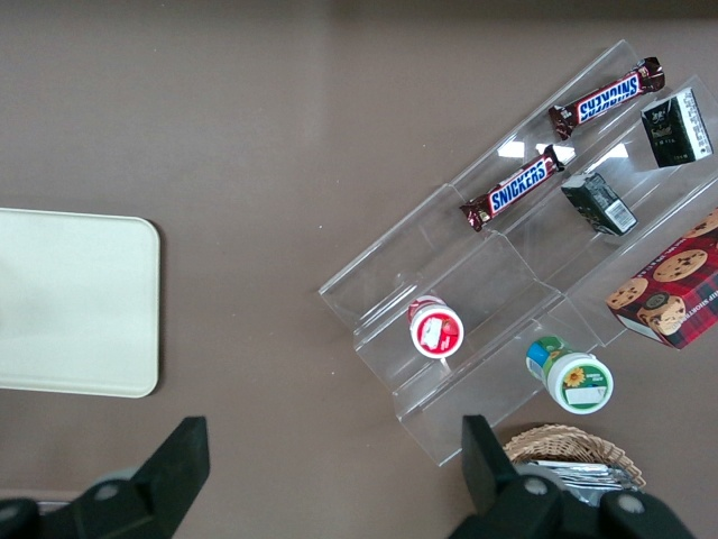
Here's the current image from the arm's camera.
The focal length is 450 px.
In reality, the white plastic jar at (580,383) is 4.7 cm wide.
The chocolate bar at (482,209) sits 52.2 cm from the camera.
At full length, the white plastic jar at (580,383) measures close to 7.9 cm.
